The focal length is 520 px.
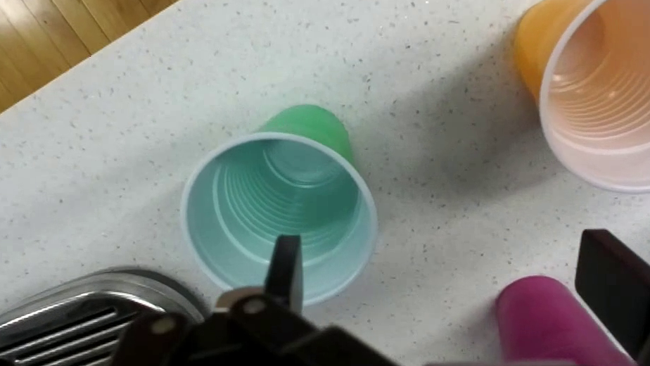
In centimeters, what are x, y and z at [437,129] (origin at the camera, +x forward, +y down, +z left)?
(33.4, -3.4, -7.3)

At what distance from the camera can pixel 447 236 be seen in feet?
1.19

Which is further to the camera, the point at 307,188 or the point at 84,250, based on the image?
the point at 84,250

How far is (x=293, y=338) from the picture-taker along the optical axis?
100 mm

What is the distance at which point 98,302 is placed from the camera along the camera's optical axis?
356 millimetres

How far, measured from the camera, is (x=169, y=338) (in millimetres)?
104

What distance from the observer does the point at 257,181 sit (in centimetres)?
31.9

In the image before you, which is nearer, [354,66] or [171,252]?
[354,66]

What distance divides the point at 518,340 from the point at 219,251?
20.0cm

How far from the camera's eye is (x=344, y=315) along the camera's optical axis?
0.39 meters

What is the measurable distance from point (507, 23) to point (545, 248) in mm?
159

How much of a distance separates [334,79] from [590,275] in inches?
8.41

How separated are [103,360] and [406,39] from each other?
0.31m

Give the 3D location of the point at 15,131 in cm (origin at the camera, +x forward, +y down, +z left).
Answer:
(35.4, -3.4, 20.7)

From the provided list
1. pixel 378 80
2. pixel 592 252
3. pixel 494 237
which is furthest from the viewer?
pixel 494 237

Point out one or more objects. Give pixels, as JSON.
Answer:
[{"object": "green cup", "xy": [279, 218]}]

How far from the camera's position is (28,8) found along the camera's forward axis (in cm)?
114.6

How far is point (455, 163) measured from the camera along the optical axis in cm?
34.1
